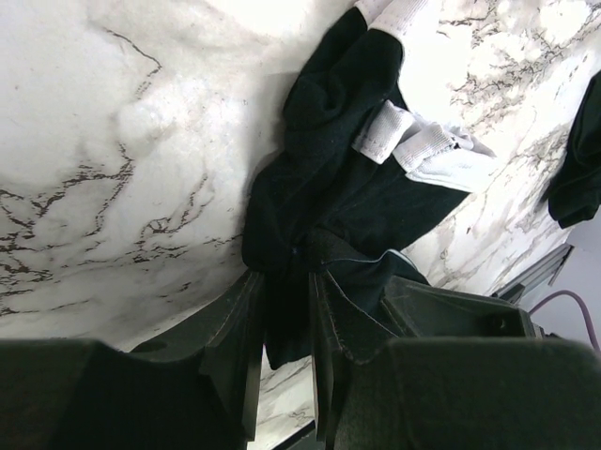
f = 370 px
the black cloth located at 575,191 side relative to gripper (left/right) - Right
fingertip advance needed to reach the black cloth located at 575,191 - 185 millimetres
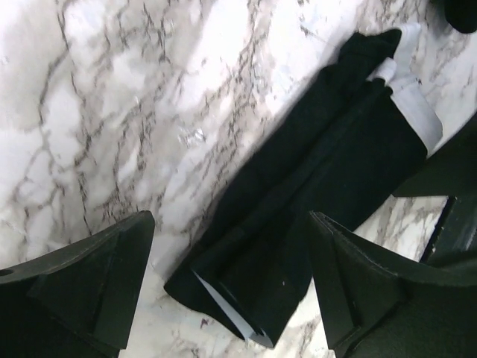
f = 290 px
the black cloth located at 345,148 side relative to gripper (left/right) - Right
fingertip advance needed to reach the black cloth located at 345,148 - 54 millimetres
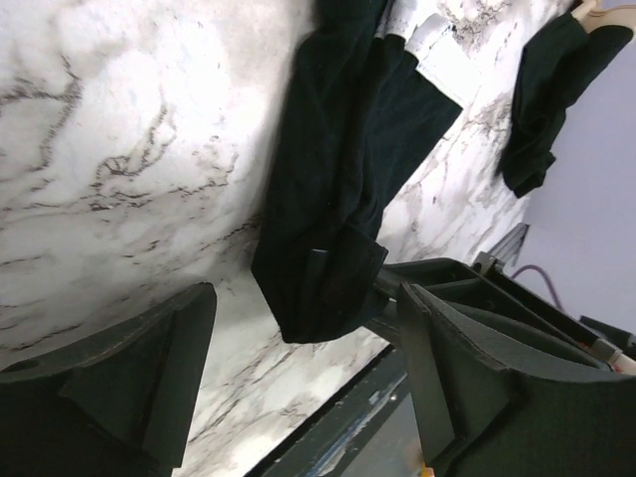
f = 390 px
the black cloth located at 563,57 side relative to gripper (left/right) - Right
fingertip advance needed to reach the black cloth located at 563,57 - 325 millimetres
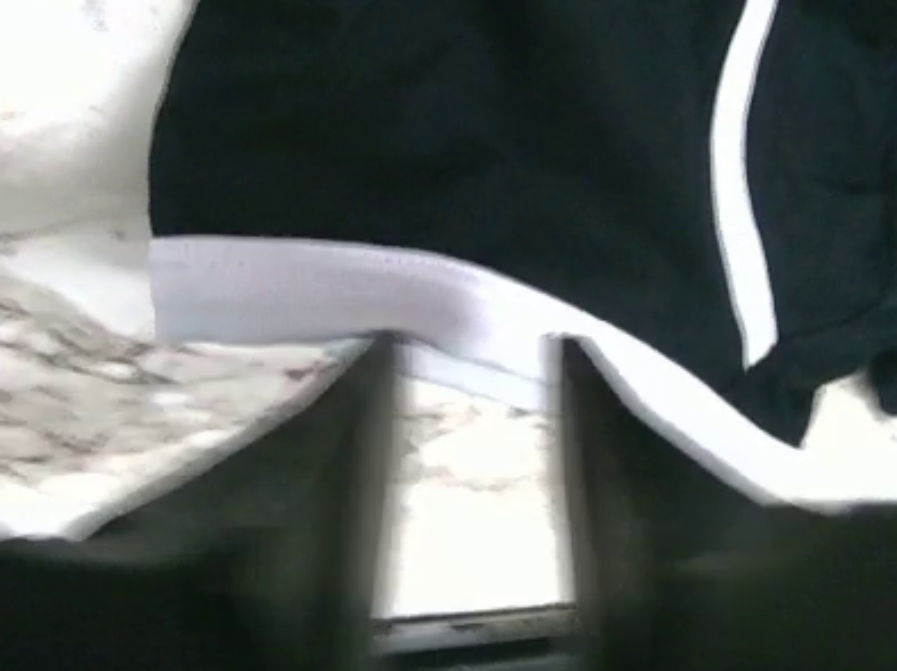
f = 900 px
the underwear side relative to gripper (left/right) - Right
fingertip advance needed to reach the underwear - 72 millimetres
